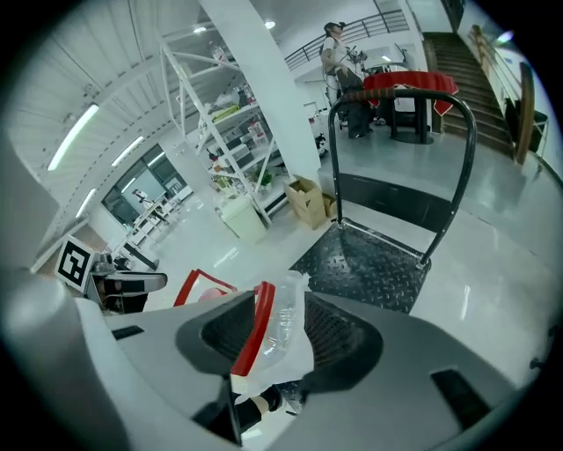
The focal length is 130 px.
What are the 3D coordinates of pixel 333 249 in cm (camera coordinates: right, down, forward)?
(29.7, 11.3, 70.9)

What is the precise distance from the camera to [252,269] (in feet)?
3.573

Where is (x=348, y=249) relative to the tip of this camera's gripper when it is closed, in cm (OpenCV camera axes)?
(37.5, 5.6, 56.2)

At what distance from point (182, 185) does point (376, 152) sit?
609.9 centimetres

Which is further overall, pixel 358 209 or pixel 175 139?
pixel 175 139

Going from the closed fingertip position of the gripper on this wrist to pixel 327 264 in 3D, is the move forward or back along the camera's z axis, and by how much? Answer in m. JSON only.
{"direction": "forward", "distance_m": 0.560}

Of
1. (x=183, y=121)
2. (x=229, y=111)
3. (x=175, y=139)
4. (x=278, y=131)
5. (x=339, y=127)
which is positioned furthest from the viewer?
(x=175, y=139)

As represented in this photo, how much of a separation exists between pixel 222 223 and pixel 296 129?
154.2cm

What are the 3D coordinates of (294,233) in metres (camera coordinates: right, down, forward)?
(0.120, 0.039, 1.161)

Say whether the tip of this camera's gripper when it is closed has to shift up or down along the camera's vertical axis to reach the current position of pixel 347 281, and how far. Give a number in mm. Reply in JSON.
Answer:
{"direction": "down", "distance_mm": 192}

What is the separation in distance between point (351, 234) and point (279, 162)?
1249 millimetres

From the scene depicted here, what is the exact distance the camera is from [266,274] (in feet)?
3.288

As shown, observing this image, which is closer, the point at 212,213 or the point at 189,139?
the point at 212,213

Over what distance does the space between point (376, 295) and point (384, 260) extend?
18.0 centimetres

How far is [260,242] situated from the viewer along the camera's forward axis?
1.263m

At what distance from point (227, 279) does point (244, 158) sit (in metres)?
1.078

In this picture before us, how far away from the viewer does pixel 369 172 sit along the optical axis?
0.891m

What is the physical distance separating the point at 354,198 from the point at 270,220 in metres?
0.914

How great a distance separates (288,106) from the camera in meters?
0.759

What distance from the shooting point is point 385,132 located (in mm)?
1307

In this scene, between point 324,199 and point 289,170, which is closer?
point 324,199

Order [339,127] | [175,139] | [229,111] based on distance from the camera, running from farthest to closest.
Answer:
[175,139]
[339,127]
[229,111]

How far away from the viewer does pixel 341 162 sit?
45.26 inches

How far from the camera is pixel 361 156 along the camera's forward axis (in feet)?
3.605

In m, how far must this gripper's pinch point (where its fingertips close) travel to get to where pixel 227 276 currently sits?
1.216

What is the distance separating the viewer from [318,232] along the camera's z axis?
1.055m

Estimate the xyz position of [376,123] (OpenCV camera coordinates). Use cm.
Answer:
(166.6, -182.8, 163.7)
